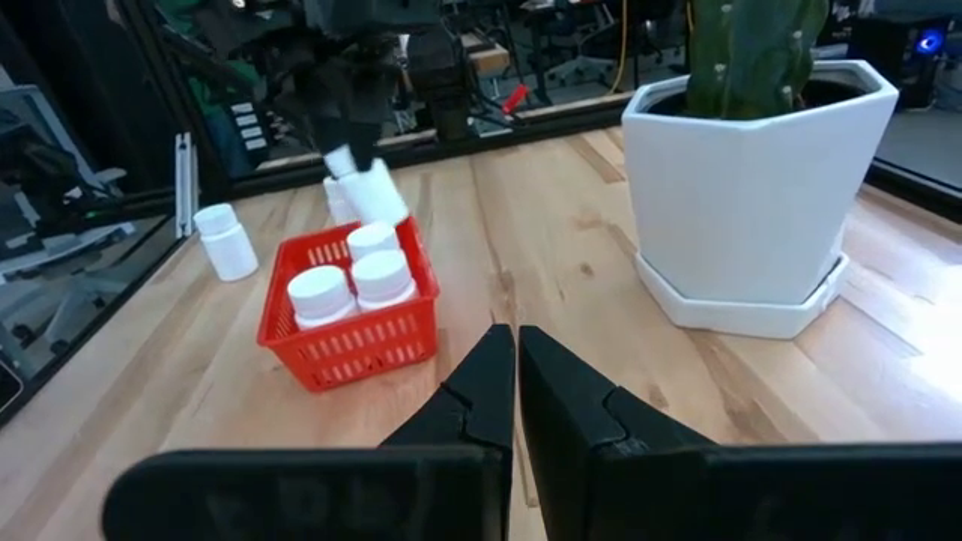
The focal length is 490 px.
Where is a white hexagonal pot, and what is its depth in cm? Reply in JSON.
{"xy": [746, 185], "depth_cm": 24.8}
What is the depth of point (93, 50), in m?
2.659
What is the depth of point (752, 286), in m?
0.286
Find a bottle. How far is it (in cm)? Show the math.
Pixel: (226, 239)
Edge pixels: (208, 207), (243, 277)
Size in pixels = √((243 - 208)² + (277 - 207)²) = 78 px
True size ≈ 7.6 cm
Distance = focal length · true size / size in pixels = 490 · 7.6 / 78 = 47.7 cm
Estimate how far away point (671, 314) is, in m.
0.327
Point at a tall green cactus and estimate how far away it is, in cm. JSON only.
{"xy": [753, 35], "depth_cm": 24.4}
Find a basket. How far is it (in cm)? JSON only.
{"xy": [335, 353], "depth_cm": 31.4}
